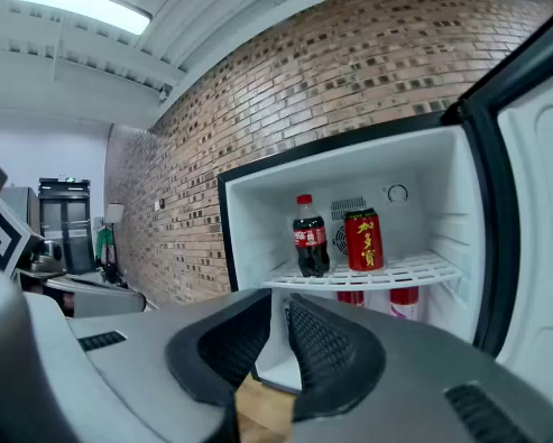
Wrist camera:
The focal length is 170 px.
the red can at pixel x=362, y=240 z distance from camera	26.8 cm
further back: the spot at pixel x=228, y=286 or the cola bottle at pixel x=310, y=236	The spot at pixel x=228, y=286
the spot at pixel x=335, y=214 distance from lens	41.4 cm
